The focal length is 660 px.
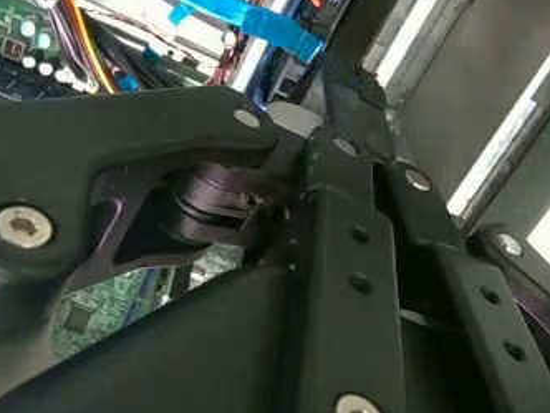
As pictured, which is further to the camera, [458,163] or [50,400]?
[458,163]

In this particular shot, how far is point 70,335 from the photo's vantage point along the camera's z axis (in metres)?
0.445

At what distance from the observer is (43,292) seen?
70mm

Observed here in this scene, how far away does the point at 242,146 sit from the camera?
10.8 centimetres

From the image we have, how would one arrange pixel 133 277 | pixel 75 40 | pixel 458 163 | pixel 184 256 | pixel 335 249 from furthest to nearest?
pixel 133 277
pixel 75 40
pixel 458 163
pixel 184 256
pixel 335 249

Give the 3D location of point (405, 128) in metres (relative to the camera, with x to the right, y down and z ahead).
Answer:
(0.070, -0.042, 0.352)

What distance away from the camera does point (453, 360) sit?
0.291 ft

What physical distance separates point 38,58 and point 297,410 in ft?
1.048

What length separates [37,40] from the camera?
33.9 centimetres

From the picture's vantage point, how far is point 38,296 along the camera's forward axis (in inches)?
2.75

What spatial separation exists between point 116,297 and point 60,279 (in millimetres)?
371

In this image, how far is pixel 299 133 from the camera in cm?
12.6

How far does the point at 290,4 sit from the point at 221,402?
154 millimetres

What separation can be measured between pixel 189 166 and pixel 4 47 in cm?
27.6

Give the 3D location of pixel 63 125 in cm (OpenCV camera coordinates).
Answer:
(-2.8, -1.1, 8.7)

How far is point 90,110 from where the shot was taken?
0.093 meters

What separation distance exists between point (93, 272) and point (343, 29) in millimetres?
129

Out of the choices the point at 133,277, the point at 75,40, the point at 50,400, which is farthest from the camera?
the point at 133,277

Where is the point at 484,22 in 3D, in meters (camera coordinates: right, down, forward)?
(0.097, -0.085, 0.296)

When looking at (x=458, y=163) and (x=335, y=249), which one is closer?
(x=335, y=249)

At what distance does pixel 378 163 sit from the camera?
13.2 centimetres

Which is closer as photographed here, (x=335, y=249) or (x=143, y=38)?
(x=335, y=249)

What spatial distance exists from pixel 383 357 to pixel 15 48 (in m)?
0.319
